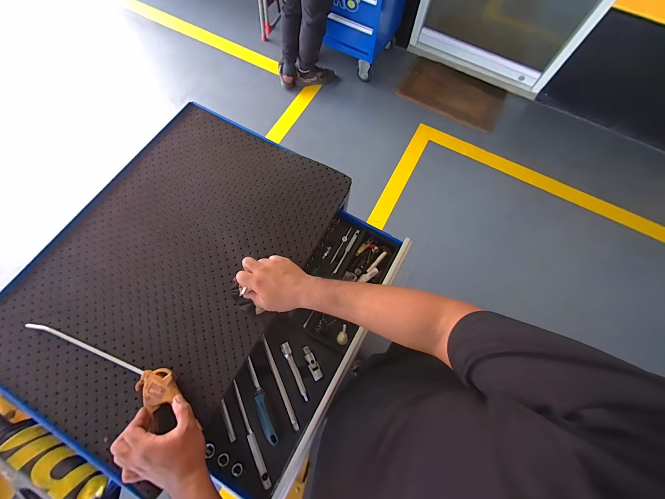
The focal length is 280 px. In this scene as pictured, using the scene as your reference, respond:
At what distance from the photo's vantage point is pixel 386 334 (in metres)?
0.421

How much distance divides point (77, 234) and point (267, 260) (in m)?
0.421

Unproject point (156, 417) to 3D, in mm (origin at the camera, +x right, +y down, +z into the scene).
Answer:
(-296, 284, 474)

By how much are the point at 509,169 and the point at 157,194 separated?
2117 millimetres

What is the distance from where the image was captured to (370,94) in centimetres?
203.4

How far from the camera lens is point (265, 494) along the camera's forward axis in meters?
0.521

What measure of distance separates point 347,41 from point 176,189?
1807 mm

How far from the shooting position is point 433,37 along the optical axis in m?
2.099

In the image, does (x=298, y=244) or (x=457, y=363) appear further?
(x=298, y=244)

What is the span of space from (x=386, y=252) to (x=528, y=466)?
1.733 feet

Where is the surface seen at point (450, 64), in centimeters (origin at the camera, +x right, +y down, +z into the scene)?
(91.7, -143.7, 218.9)

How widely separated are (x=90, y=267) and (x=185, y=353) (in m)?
0.273

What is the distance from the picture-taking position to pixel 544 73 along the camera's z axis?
1.878 meters

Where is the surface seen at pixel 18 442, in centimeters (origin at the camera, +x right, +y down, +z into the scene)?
(-55.3, 34.0, 49.6)

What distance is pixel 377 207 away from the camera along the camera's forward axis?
1747 millimetres

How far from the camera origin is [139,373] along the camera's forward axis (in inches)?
19.59

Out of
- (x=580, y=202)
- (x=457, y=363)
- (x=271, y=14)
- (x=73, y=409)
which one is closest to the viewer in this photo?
(x=457, y=363)

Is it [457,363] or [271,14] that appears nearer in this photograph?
[457,363]

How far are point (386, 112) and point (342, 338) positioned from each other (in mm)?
1876

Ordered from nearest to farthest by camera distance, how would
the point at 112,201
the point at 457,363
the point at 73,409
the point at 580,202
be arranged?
the point at 457,363, the point at 73,409, the point at 112,201, the point at 580,202

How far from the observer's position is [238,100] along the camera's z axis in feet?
6.651

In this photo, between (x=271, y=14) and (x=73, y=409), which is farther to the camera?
(x=271, y=14)

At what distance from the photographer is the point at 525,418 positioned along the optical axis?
220mm
